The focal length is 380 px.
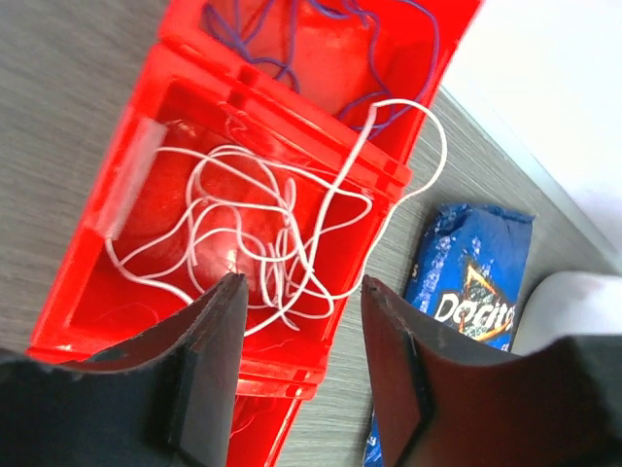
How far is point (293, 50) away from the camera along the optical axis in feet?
0.793

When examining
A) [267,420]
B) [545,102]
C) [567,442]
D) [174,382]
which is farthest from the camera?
[545,102]

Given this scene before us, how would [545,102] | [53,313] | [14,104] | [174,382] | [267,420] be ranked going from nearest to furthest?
[174,382] < [53,313] < [14,104] < [267,420] < [545,102]

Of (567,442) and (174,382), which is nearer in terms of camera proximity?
(567,442)

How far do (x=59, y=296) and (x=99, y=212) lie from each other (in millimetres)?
34

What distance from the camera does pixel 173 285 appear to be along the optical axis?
233 mm

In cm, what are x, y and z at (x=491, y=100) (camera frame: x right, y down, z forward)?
(17.0, -12.8, 35.9)

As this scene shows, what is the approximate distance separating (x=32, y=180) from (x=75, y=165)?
0.067ft

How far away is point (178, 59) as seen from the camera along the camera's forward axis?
0.139 metres

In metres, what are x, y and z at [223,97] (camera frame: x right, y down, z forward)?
(-0.036, -0.055, 0.152)

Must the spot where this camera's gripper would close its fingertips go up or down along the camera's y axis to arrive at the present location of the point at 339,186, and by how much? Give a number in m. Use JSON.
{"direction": "up", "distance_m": 0.046}

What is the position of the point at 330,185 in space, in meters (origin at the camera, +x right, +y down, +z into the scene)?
(0.010, -0.027, 0.205)

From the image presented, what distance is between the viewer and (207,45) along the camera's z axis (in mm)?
142

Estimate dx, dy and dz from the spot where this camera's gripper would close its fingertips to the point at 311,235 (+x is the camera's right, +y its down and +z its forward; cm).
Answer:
(0.3, -1.8, 12.9)

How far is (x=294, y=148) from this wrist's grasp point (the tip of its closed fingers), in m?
0.066

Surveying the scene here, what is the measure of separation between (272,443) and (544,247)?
1.324 ft

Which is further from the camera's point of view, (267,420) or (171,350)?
(267,420)

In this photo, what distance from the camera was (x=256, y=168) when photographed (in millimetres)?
244

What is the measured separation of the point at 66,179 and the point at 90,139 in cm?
2.4

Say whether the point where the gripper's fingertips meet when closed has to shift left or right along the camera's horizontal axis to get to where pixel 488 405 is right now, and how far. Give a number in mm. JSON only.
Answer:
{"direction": "right", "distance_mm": 27}

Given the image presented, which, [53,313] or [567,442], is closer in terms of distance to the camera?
[567,442]

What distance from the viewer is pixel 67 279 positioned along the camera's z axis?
138 mm

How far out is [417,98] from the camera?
10.05 inches

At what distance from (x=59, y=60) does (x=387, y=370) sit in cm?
20.4

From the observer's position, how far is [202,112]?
179 mm

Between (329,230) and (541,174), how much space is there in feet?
1.002

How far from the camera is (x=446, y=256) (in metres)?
0.328
